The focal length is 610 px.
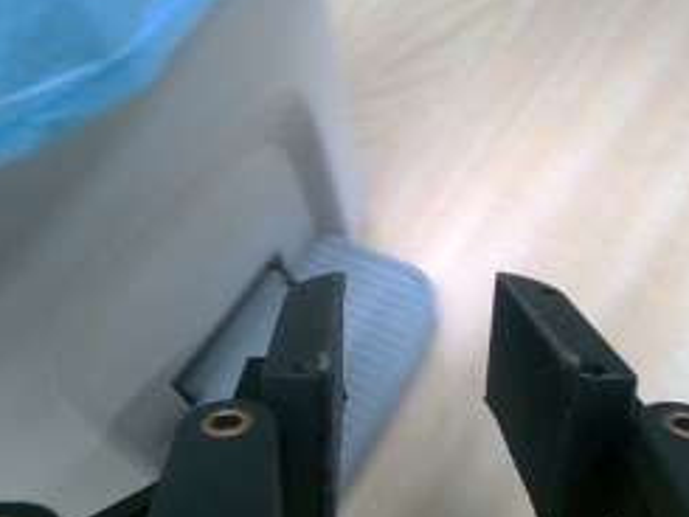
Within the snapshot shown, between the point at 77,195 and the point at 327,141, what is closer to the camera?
the point at 77,195

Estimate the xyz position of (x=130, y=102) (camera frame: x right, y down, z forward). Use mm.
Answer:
(-32, -24, 95)

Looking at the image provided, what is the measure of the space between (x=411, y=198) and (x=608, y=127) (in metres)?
0.068

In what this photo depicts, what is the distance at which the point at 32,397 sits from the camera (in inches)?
4.12

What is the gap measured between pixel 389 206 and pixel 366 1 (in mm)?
131

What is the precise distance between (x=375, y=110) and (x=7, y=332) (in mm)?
163

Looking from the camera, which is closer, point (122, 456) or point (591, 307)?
point (122, 456)

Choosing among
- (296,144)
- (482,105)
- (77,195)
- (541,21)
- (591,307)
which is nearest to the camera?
(77,195)

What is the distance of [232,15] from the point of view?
0.341 ft

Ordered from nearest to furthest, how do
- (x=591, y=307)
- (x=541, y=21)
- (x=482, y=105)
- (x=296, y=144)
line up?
1. (x=296, y=144)
2. (x=591, y=307)
3. (x=482, y=105)
4. (x=541, y=21)

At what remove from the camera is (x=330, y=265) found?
0.539ft

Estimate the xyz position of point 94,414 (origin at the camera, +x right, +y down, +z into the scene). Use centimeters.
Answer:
(-4.8, 3.0, 11.8)

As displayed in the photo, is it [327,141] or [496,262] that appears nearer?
[327,141]

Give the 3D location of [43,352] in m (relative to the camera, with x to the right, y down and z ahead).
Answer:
(-0.050, 0.016, 0.103)

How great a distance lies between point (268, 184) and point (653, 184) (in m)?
0.117

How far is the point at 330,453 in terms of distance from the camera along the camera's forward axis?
0.076 metres

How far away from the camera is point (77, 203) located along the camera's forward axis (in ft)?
0.318

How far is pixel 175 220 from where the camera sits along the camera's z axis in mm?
117

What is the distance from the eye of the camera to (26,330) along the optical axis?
0.099 m

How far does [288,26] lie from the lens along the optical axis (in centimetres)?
11.8

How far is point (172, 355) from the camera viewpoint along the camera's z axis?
13.2cm

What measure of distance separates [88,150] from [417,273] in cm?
9.5
